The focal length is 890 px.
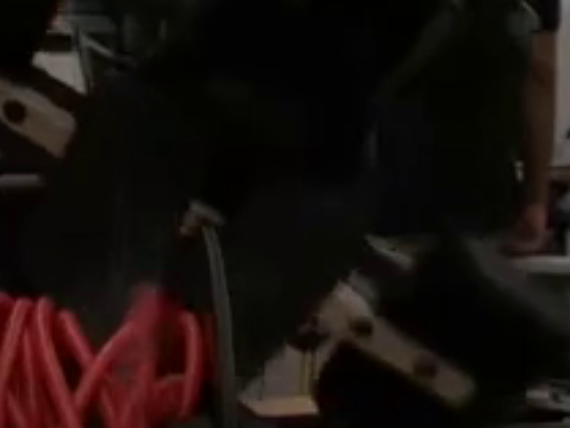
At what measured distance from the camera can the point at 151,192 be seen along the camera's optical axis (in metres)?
0.221

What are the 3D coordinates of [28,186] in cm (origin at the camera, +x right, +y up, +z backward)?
(-6.6, 0.7, -22.2)

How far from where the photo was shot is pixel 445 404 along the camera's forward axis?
9.65 inches

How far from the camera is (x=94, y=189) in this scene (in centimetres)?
22.0

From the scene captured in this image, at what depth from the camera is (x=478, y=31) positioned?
0.227 metres

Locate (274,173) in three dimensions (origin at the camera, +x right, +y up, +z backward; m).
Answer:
(-0.004, 0.010, -0.233)

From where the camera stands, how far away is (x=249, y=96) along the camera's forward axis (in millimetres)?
239

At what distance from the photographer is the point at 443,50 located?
229mm

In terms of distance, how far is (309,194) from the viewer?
234 mm

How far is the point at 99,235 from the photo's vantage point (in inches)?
8.50

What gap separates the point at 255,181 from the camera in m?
0.231

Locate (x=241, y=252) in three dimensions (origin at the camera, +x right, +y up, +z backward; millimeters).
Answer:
(-12, -10, -222)
